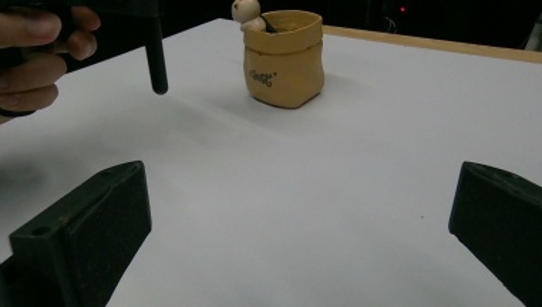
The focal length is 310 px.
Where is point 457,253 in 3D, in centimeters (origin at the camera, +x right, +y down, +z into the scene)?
(10.2, 5.5, 16.7)

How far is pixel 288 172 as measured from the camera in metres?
0.24

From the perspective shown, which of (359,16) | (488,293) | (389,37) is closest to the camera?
(488,293)

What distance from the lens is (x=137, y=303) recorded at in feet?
0.55

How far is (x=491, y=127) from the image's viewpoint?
0.830 ft

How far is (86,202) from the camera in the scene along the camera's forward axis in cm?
6.6

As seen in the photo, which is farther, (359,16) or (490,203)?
(359,16)

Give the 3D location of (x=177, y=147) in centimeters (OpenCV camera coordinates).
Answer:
(-8.6, -0.6, 28.5)

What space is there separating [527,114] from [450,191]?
0.420ft

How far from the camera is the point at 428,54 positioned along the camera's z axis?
0.38m

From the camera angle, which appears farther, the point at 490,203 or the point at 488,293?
the point at 488,293

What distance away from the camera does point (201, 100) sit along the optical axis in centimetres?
35.5

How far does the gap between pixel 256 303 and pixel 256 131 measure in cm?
16.4

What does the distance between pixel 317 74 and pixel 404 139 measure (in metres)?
0.11

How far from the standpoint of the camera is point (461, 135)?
24.9 centimetres

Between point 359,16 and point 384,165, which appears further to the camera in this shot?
point 359,16

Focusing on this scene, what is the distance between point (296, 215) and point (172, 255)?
82 mm

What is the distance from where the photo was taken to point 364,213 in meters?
0.20

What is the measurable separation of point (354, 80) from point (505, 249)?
0.990 ft

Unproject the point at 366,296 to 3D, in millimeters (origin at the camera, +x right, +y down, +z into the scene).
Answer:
(48, 73, 155)

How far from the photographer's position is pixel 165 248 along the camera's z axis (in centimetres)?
19.5

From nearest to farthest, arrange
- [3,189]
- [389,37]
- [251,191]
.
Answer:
[251,191], [3,189], [389,37]

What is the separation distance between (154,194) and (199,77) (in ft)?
0.71
